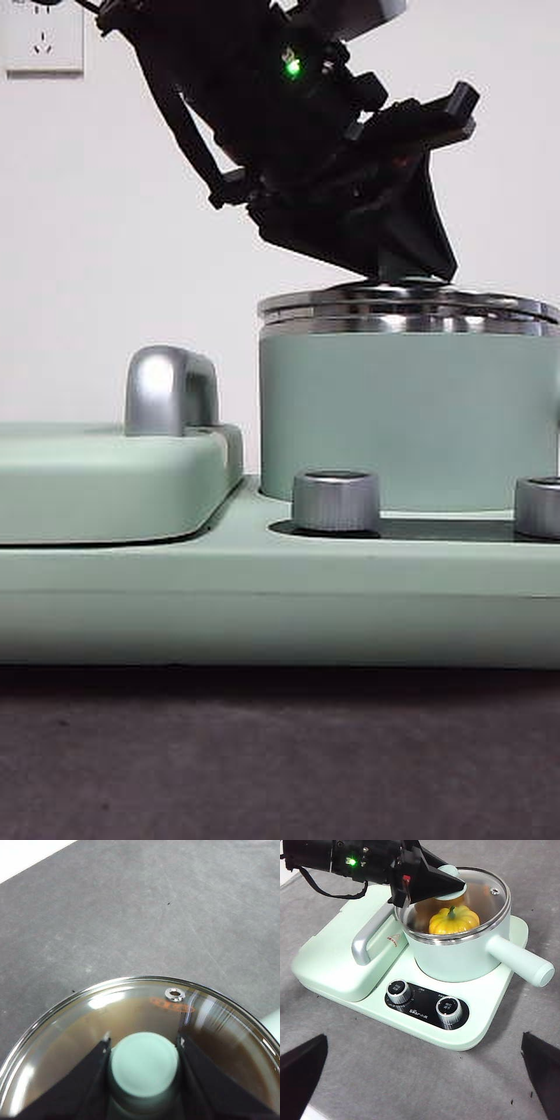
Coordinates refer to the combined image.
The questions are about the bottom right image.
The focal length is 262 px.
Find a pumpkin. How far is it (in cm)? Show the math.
Position in the image: (454, 920)
Edge pixels: (428, 924), (478, 915)
Size in pixels = √((478 − 428)² + (924 − 915)²) = 51 px
True size ≈ 7.8 cm
Depth = focal length × true size ÷ size in pixels = 262 × 7.8 ÷ 51 = 40.1 cm
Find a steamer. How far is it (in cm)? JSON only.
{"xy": [454, 960], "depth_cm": 34.8}
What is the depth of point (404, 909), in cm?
39.5
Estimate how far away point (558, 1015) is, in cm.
37.7
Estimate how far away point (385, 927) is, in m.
0.425
